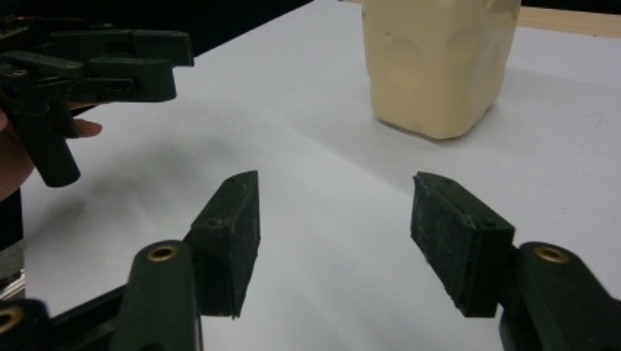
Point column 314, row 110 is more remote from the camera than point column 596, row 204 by 13.1 cm.
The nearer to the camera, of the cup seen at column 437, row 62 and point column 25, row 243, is the cup seen at column 437, row 62.
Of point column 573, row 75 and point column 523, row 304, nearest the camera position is point column 523, row 304.
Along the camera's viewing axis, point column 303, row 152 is 26.2 cm out.
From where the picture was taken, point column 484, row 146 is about 22.3 cm away.
